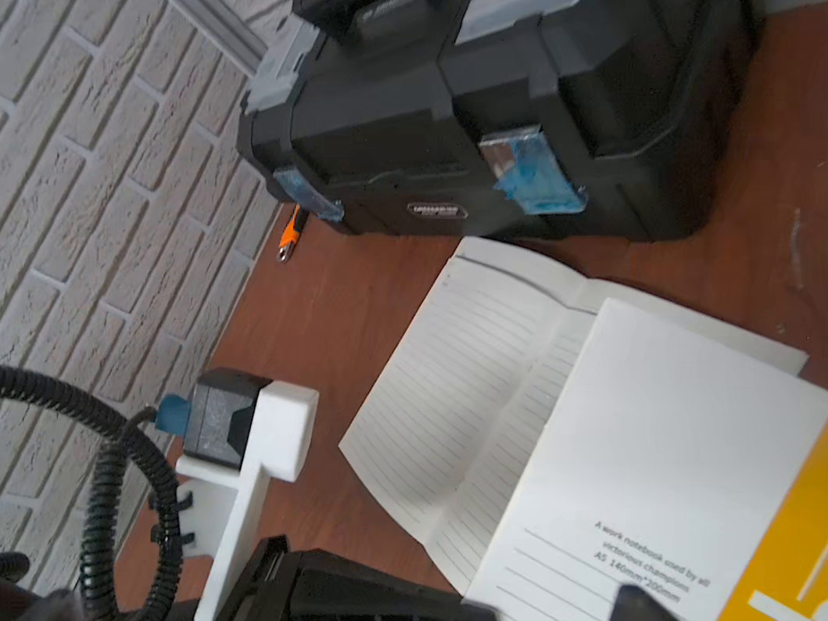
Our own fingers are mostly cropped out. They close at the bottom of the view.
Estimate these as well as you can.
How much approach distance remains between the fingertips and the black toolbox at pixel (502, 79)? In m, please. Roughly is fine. 0.26
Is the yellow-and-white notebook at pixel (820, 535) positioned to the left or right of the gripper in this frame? right
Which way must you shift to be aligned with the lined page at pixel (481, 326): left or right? right
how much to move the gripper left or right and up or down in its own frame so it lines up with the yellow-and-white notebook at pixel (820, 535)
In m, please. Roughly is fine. 0.16 to the right, 0.05 down
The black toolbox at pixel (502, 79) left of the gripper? No
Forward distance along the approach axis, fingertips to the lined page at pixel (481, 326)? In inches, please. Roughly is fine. 13
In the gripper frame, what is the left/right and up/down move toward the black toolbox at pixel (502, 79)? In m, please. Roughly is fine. 0.08 to the right, 0.07 up
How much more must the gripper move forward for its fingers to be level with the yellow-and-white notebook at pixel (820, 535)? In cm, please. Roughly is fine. 6
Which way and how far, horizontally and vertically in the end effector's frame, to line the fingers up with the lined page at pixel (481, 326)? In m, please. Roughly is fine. 0.11 to the right, 0.11 down
